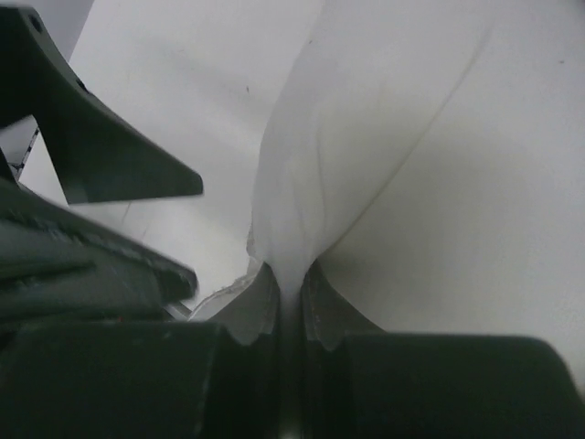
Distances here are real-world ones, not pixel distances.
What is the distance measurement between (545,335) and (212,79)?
45.6cm

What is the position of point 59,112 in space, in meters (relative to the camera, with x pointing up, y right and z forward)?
(0.058, -0.121, 0.183)

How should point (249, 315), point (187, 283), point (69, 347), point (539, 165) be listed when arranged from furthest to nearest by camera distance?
1. point (539, 165)
2. point (187, 283)
3. point (249, 315)
4. point (69, 347)

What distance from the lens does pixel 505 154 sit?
0.35m

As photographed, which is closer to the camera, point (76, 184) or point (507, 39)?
point (76, 184)

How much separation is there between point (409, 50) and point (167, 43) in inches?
12.10

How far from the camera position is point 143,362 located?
0.04 metres

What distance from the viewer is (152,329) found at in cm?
3.8

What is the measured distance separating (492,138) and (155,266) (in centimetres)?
35.7

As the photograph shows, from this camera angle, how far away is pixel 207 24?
44.9cm

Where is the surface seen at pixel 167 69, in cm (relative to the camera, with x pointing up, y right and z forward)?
(20.2, -16.5, 46.5)

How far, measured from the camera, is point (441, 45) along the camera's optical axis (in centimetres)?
37.0

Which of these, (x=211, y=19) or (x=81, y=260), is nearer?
(x=81, y=260)

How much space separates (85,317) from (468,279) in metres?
0.34

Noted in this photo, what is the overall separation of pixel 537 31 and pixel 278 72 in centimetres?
26.4

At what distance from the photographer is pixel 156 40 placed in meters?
0.47

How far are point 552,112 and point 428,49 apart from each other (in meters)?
0.14

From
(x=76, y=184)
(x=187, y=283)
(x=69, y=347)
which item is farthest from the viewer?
(x=76, y=184)

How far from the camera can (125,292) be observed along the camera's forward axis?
12.5 cm

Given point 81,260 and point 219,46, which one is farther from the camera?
point 219,46

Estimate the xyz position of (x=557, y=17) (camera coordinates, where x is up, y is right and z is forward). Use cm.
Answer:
(19.4, 24.8, 33.3)

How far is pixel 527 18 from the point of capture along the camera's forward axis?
345 millimetres

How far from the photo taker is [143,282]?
0.411 feet
